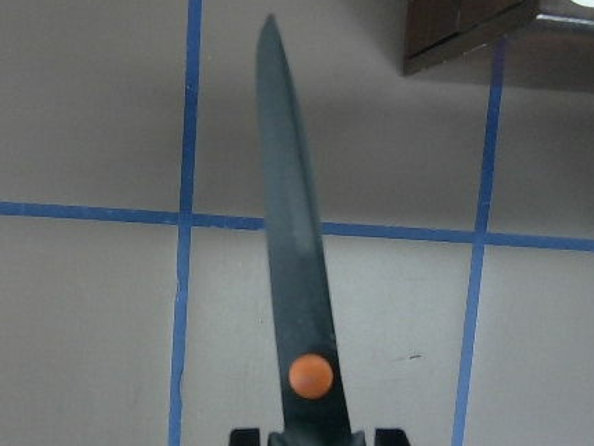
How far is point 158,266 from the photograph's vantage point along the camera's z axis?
0.491 m

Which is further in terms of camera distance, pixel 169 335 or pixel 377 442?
pixel 169 335

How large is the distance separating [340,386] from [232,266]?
1.161ft

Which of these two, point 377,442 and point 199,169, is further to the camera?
point 199,169

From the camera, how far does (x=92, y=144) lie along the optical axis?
0.473 m

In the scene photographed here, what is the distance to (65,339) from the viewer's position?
0.487m

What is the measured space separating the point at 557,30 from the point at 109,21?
0.311m

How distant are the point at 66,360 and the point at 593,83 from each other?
447mm

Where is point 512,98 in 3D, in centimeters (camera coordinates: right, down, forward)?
(17.1, -9.9, 51.4)

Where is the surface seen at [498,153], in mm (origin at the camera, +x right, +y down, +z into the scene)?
(161, -56, 517)

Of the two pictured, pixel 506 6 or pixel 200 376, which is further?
pixel 200 376

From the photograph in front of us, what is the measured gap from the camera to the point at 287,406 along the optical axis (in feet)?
0.492

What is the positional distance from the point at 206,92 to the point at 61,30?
114 millimetres

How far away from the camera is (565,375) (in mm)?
550

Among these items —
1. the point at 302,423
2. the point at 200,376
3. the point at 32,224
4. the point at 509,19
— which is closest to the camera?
the point at 302,423

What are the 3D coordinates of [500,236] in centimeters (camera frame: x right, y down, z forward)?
(16.6, 1.1, 52.6)

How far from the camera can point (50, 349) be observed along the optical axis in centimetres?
48.7

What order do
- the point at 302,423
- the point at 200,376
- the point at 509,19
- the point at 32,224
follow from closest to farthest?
the point at 302,423, the point at 509,19, the point at 32,224, the point at 200,376

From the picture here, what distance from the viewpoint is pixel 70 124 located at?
1.540 feet

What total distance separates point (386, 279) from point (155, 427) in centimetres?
22.2

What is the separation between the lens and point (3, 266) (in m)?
0.475

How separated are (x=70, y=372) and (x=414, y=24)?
14.71 inches

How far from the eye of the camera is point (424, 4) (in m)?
0.451
